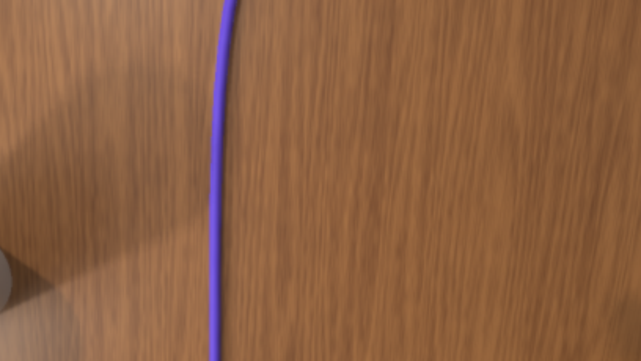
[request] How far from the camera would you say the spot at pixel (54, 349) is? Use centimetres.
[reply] 37.0 cm
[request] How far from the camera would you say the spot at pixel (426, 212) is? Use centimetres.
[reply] 34.9 cm
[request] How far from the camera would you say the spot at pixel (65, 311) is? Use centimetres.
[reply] 36.5 cm
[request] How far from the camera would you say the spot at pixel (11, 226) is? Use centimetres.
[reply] 35.7 cm
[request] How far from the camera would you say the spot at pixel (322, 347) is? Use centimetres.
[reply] 36.5 cm
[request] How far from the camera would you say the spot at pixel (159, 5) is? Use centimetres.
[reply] 33.3 cm
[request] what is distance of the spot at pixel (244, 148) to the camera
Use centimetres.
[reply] 34.5 cm
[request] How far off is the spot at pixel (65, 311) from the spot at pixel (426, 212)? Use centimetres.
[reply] 23.2 cm
